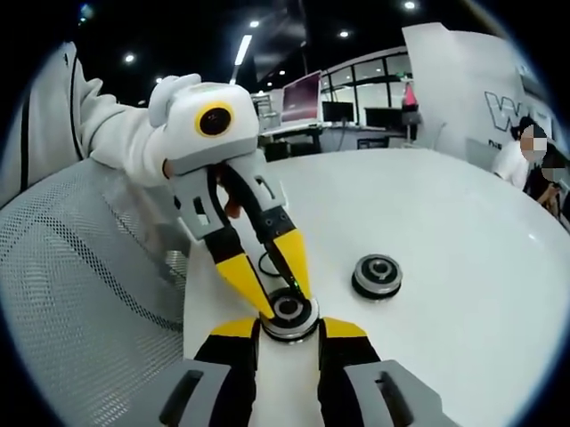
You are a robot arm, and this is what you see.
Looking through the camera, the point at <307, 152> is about 263.4 cm away.
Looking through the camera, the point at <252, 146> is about 14.6 cm away.
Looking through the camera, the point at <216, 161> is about 14.0 cm away.
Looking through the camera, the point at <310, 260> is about 18.5 cm away.
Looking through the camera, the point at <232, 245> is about 11.8 cm away.
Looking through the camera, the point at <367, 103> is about 297.1 cm away.
